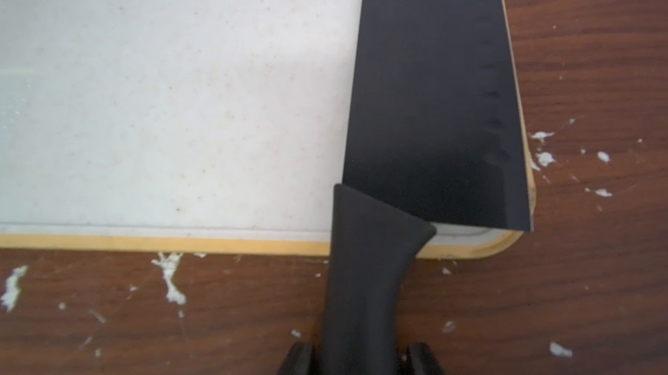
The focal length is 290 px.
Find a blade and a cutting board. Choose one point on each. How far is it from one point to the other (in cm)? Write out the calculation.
Blade: pixel (435, 138), depth: about 11.7 cm
Cutting board: pixel (136, 71), depth: about 13.4 cm
Gap in the image plane: about 13.6 cm
Depth gap = 13.4 - 11.7 = 1.7 cm
Straight-line distance = sqrt(gap in the image plane^2 + depth gap^2) = sqrt(13.6^2 + 1.7^2) = 13.7 cm
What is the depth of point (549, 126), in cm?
12.8
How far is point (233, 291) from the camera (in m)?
0.108
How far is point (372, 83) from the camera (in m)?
0.123
